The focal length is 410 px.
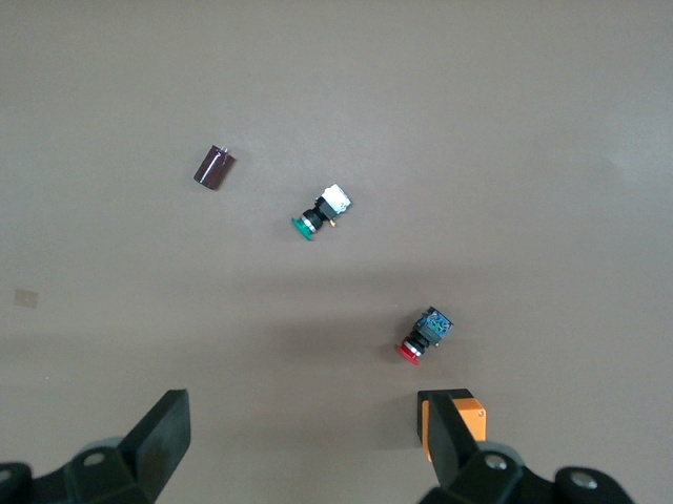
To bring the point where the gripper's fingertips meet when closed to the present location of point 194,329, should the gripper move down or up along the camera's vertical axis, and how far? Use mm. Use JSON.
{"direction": "down", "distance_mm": 46}

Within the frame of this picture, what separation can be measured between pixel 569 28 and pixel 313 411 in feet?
2.083

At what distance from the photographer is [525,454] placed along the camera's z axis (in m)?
0.606

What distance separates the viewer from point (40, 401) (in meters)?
0.572

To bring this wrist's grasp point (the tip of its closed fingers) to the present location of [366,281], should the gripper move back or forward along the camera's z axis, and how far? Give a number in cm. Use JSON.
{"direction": "forward", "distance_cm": 40.6}

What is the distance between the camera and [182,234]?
553 mm

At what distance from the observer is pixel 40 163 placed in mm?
536

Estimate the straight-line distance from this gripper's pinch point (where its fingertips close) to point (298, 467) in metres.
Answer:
0.505

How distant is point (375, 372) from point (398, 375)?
3.2 centimetres

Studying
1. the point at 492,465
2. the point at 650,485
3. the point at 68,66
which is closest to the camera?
the point at 492,465

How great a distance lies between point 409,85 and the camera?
1.777ft

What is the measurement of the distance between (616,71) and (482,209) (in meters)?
0.260

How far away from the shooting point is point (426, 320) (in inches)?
21.75

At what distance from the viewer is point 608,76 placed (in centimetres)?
55.0

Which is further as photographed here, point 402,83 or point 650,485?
point 650,485

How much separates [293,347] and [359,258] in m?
0.155

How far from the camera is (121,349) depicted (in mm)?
567

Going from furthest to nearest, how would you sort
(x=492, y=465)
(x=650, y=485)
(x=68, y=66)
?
(x=650, y=485) → (x=68, y=66) → (x=492, y=465)

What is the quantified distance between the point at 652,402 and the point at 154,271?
0.752 metres

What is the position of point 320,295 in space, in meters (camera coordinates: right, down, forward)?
(-0.026, 0.059, 0.569)

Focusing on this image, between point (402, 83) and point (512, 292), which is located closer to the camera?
point (402, 83)

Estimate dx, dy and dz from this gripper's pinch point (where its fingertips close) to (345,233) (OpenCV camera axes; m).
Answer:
(0.019, -0.087, 0.397)

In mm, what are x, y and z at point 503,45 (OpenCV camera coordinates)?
(220, -279, 540)

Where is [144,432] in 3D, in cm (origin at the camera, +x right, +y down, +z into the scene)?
(-5.8, 5.3, 12.0)

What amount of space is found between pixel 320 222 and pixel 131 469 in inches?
17.25

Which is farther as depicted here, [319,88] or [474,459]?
[319,88]

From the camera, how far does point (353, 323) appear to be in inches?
22.65
